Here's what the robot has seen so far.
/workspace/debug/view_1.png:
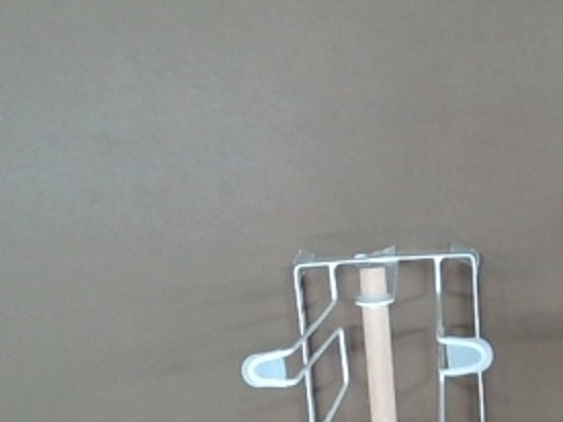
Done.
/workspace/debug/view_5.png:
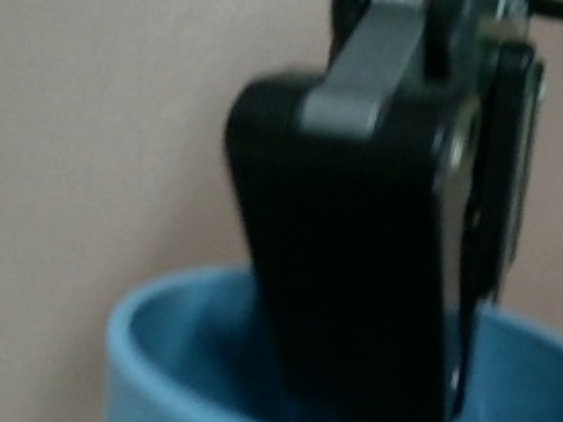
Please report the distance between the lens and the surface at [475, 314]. About 0.149 metres.
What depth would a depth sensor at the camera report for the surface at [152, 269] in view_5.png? Close to 0.486 metres.
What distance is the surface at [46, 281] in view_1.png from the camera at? It's about 0.626 metres away.
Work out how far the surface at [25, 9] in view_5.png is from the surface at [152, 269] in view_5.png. Straight line: 0.167 metres.
